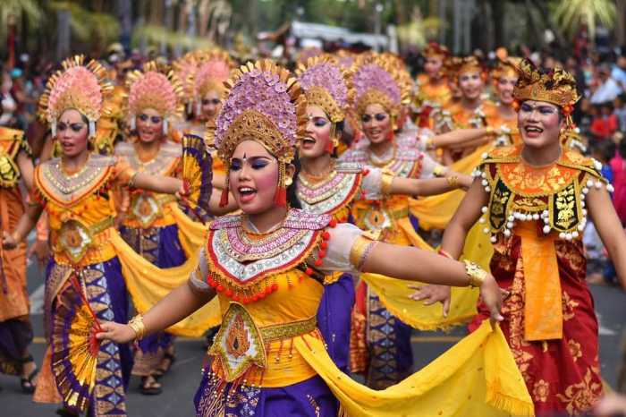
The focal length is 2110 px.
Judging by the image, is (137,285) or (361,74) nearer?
(137,285)

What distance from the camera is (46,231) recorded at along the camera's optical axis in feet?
52.2

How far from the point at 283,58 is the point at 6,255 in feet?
105

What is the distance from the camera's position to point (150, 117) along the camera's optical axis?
55.7 feet

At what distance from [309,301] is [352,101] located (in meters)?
5.81

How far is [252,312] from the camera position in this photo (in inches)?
339

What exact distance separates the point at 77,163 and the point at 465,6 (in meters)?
59.7

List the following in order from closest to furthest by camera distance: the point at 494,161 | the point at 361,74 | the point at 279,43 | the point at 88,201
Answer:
the point at 494,161, the point at 88,201, the point at 361,74, the point at 279,43

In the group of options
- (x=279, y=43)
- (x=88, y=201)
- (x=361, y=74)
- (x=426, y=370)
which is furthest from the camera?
(x=279, y=43)

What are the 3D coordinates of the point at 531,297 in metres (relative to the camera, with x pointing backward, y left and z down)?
(-10.87, -1.13, 0.46)

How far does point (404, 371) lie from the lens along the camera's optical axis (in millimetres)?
14954

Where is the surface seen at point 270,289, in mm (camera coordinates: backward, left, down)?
(-8452, 170, 324)

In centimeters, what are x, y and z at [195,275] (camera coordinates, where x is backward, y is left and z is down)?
(-909, 51, 29)

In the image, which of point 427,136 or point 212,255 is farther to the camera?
point 427,136

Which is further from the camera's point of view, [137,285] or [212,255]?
[137,285]

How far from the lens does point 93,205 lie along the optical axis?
13.5 meters

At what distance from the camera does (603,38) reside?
2701 inches

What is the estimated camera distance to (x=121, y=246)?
44.3ft

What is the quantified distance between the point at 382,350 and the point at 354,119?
2.24 metres

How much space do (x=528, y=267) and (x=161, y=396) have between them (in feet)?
17.3

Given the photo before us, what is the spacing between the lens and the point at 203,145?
33.6ft

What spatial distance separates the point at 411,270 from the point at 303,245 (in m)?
0.53

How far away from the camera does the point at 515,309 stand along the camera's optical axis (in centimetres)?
1092
